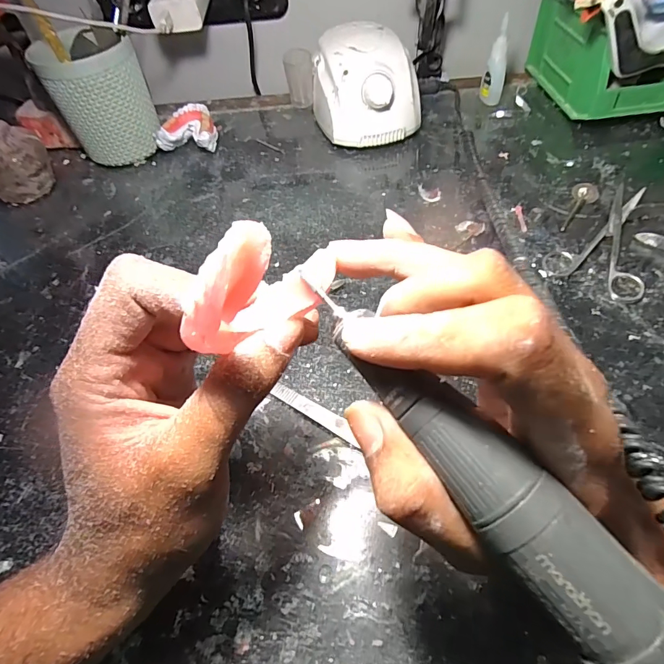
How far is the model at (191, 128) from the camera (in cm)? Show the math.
Edges: (155, 134), (218, 134)
Actual size across the line of sight ≈ 7.1 cm
Size in the image = 218 - 155 = 63 px
Focal length ≈ 420 px
Distance = focal length × actual size / size in the image = 420 × 7.1 / 63 = 47.3 cm
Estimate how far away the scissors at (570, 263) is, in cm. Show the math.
Edges: (622, 183), (622, 303)
Actual size across the line of sight ≈ 10.1 cm
Size in the image = 303 - 183 = 120 px
Distance = focal length × actual size / size in the image = 420 × 10.1 / 120 = 35.4 cm
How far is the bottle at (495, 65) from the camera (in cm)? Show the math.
Edges: (508, 12), (485, 104)
Actual size across the line of sight ≈ 10.6 cm
Size in the image = √((508 - 485)² + (104 - 12)²) = 95 px
Distance = focal length × actual size / size in the image = 420 × 10.6 / 95 = 46.9 cm
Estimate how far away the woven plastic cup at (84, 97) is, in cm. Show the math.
Edges: (62, 30), (146, 159)
Actual size across the line of sight ≈ 16.3 cm
Size in the image = √((146 - 62)² + (159 - 30)²) = 154 px
Distance = focal length × actual size / size in the image = 420 × 16.3 / 154 = 44.5 cm
